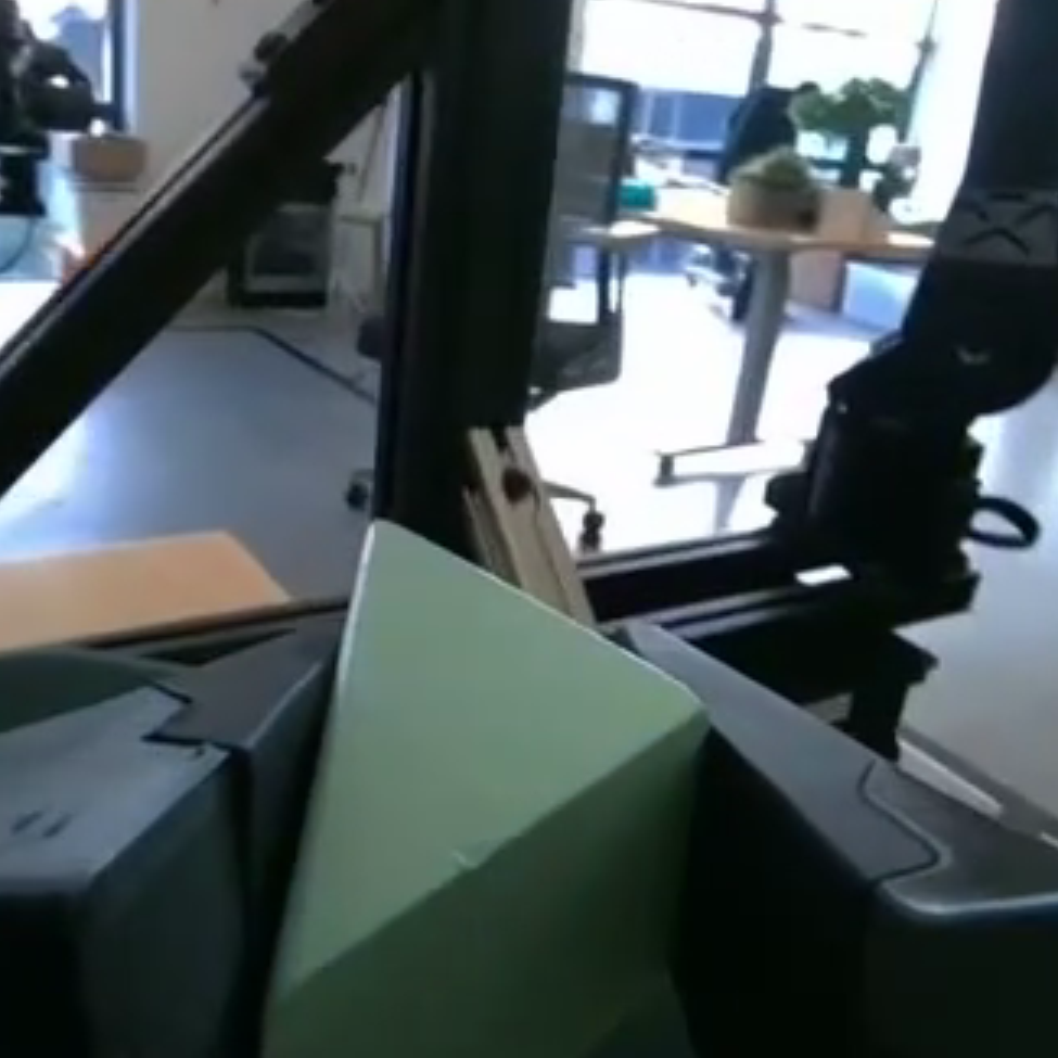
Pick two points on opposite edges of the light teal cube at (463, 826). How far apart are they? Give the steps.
Physical span ≈ 3.1 cm
Edge pixels: (312, 794), (682, 873)
Span in the image = √((682 - 312)² + (873 - 794)²) = 378 px
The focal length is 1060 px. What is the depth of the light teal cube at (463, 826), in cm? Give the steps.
Distance from the camera = focal length · physical span / span in the image = 1060 · 3.1 / 378 = 8.7 cm
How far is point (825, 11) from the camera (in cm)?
444.9
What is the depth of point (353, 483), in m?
2.871
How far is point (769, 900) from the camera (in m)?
0.072
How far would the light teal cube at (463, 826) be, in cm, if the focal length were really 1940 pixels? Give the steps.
Distance from the camera = focal length · physical span / span in the image = 1940 · 3.1 / 378 = 15.9 cm
